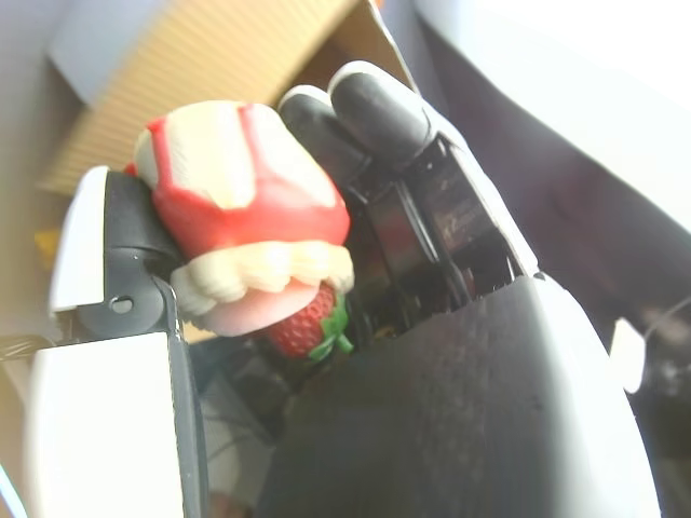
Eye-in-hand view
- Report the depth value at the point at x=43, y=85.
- Roughly 0.231 m.
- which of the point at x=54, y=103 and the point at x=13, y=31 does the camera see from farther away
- The point at x=54, y=103.
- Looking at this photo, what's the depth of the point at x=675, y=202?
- Roughly 0.372 m.
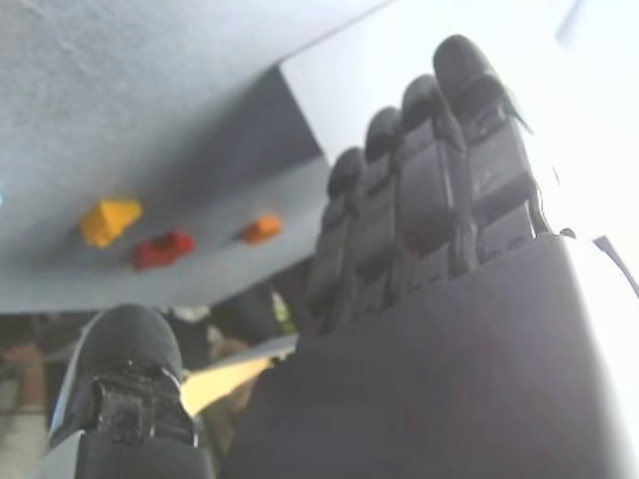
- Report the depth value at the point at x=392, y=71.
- Roughly 0.259 m.
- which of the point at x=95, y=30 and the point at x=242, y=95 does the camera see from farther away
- The point at x=242, y=95.
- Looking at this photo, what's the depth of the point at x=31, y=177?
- Roughly 0.280 m.
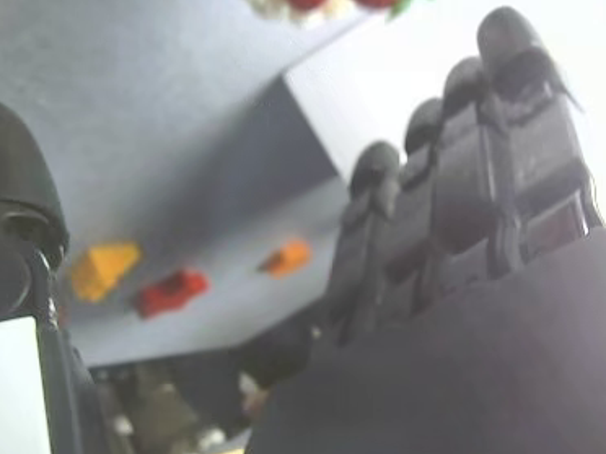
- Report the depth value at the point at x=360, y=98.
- Roughly 0.251 m.
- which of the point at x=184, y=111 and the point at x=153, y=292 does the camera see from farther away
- The point at x=153, y=292.
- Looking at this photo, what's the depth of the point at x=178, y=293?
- Roughly 0.466 m.
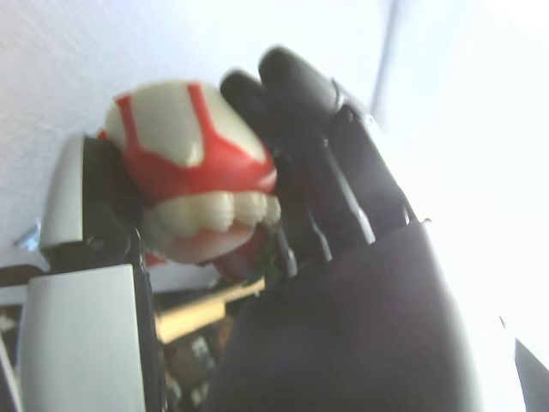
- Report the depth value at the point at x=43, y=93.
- Roughly 0.181 m.
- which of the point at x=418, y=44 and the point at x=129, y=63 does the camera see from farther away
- The point at x=418, y=44.
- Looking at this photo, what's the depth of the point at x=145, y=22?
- Roughly 0.180 m.
